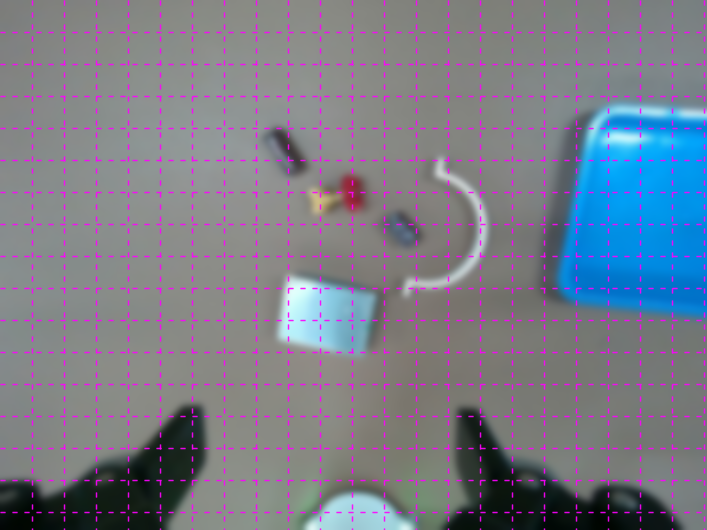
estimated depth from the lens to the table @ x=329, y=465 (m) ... 0.709
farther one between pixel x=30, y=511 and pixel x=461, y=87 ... pixel x=461, y=87
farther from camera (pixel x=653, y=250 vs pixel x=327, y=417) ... pixel x=327, y=417
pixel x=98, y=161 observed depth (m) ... 0.627
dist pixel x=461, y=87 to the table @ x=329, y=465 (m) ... 0.614
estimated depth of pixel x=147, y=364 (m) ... 0.693
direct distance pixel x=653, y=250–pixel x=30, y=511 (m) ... 0.705
